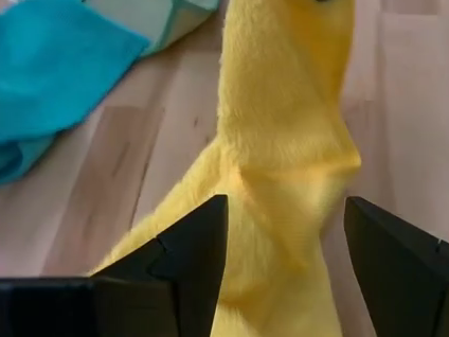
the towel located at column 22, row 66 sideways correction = Left 7 in
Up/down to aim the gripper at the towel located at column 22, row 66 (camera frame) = Up
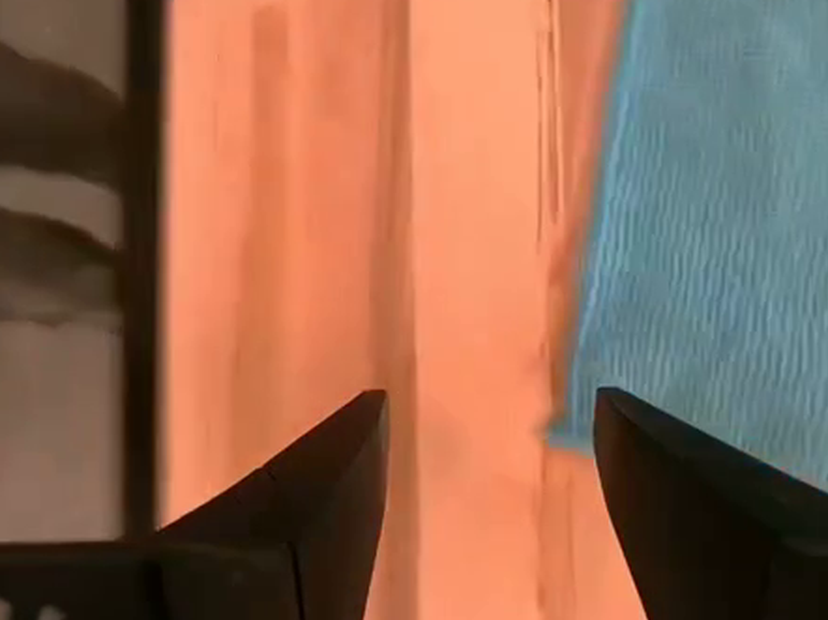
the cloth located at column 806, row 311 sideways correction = Right 3 in
